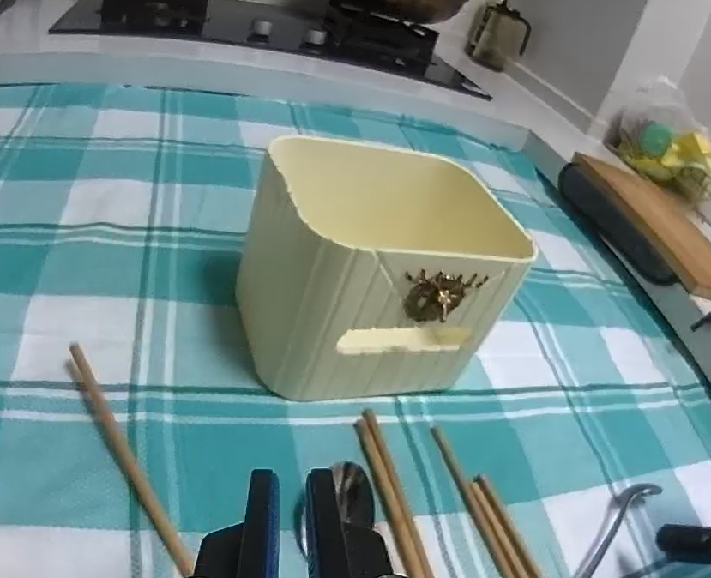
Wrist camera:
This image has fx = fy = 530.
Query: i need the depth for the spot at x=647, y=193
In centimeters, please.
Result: about 75.4 centimeters
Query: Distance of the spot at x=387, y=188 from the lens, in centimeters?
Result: about 39.5 centimeters
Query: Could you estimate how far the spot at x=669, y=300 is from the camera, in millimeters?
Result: about 579 millimeters
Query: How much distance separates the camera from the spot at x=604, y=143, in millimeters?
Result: about 1006 millimeters
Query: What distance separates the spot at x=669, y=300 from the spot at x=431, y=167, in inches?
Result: about 15.5 inches
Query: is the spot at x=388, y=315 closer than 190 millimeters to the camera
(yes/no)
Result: no
